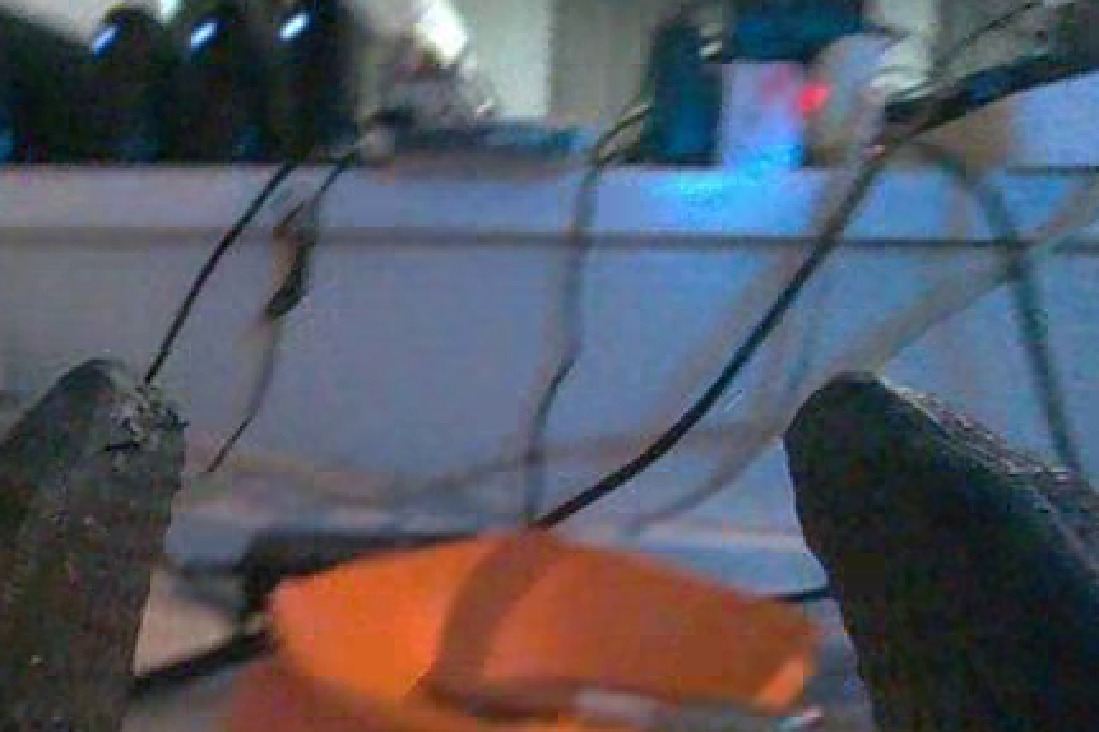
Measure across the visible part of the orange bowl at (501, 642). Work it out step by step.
Real span ≈ 18.2 cm
Opposite edges: (273, 601), (797, 696)
Apparent span = √((797 - 273)² + (696 - 601)²) = 533 px
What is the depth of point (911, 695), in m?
0.079
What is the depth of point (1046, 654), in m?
0.065
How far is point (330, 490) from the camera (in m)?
0.576
